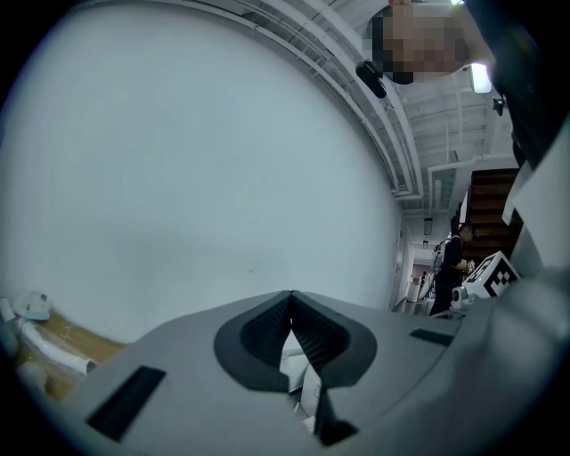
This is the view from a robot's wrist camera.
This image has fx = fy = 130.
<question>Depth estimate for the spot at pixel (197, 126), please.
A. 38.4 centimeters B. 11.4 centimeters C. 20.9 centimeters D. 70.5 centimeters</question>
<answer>A. 38.4 centimeters</answer>
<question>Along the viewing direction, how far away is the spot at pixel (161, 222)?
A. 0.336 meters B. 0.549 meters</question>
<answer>A. 0.336 meters</answer>
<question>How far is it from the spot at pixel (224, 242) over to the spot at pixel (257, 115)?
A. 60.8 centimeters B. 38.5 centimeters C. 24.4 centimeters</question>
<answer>A. 60.8 centimeters</answer>
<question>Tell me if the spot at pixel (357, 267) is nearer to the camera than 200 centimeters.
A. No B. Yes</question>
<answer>B. Yes</answer>
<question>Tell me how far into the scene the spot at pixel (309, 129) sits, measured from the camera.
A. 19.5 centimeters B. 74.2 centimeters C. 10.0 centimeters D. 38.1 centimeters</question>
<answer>B. 74.2 centimeters</answer>
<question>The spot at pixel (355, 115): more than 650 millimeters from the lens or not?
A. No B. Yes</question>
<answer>B. Yes</answer>
